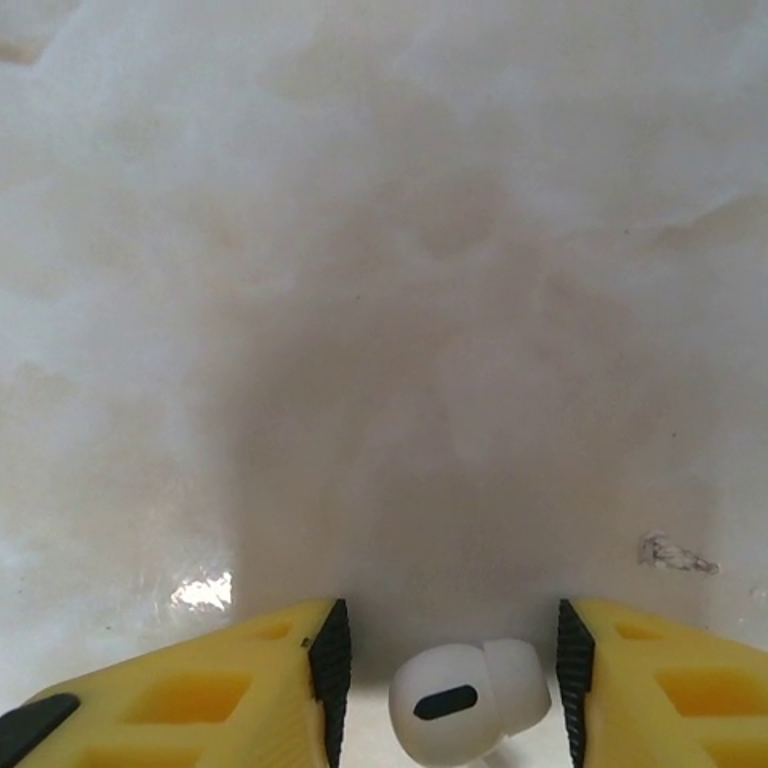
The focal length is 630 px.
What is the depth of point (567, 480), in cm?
8.7
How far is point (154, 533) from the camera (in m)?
0.090
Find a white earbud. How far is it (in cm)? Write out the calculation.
Location: (468, 701)
Edge pixels: (392, 727), (541, 670)
Apparent size = √((541 - 392)² + (727 - 670)²) = 160 px
Real size ≈ 2.2 cm
Distance from the camera = focal length × real size / apparent size = 630 × 2.2 / 160 = 8.7 cm
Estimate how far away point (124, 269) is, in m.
0.081
